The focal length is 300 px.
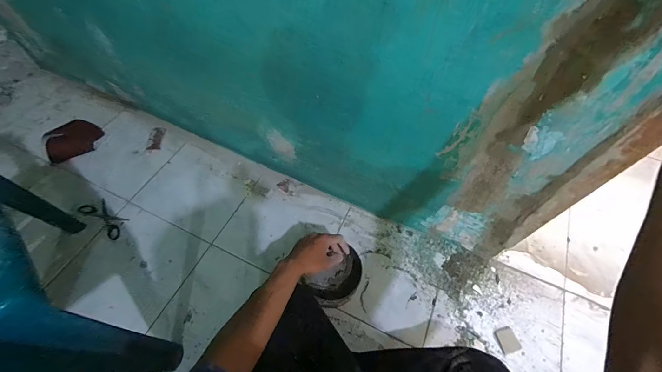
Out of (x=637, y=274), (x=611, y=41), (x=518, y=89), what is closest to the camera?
(x=637, y=274)

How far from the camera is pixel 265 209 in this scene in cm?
87.5

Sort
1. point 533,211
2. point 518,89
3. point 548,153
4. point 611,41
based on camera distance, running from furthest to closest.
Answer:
point 533,211, point 548,153, point 518,89, point 611,41

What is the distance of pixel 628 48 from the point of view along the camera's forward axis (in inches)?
13.23

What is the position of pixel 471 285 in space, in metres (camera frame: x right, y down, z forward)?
(0.368, 0.261, 0.776)

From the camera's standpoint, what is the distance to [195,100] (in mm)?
968

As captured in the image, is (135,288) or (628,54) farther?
(135,288)

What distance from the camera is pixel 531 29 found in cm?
36.3

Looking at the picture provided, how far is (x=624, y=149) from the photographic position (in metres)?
0.425

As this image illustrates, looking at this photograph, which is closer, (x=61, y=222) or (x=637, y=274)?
(x=637, y=274)

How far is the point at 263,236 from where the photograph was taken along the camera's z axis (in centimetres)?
83.0

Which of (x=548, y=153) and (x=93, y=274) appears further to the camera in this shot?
(x=93, y=274)

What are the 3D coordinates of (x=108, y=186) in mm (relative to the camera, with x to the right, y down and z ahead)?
(-671, 1, 895)

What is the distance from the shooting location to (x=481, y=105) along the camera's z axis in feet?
1.547

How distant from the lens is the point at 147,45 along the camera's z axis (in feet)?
2.818

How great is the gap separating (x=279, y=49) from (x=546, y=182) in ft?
1.847

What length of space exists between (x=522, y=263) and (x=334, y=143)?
1.963 ft

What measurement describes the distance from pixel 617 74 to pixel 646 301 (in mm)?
279

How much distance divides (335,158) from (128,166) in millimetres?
672

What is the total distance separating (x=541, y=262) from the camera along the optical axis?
2.615 ft

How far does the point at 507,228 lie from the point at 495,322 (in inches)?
9.73

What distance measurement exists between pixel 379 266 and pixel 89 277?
0.751m

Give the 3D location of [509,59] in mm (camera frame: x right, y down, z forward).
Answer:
(241, -171, 401)
